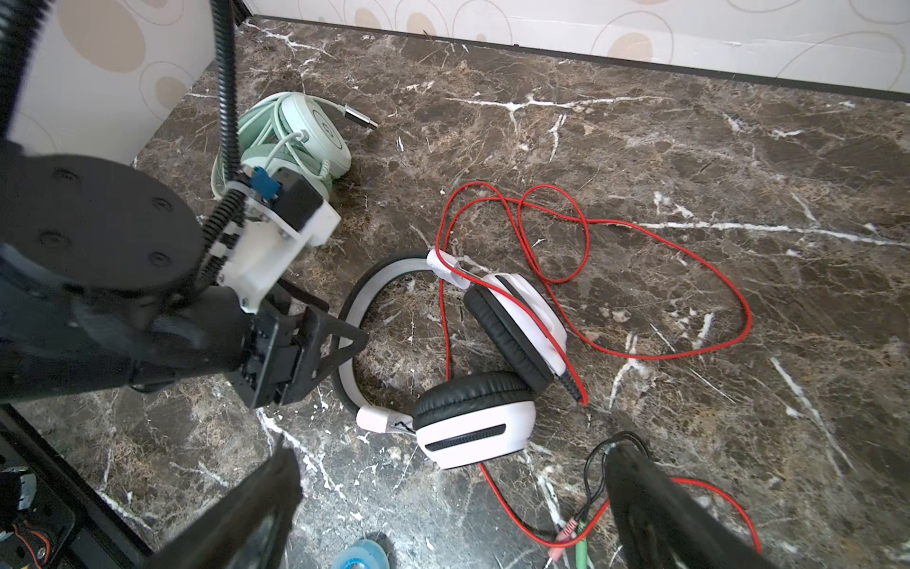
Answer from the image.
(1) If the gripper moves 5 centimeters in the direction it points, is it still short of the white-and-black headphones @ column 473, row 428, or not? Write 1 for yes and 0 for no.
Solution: 1
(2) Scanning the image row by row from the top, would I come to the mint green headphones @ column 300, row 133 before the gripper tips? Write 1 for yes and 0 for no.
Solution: 1.
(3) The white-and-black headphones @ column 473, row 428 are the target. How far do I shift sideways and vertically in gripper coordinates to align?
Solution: Right 1.5 centimeters; down 9.8 centimeters.
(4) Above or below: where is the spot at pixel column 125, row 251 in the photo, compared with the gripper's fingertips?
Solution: Above.
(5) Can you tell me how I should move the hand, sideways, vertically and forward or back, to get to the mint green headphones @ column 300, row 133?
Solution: Left 16.6 centimeters; up 6.4 centimeters; forward 32.4 centimeters.
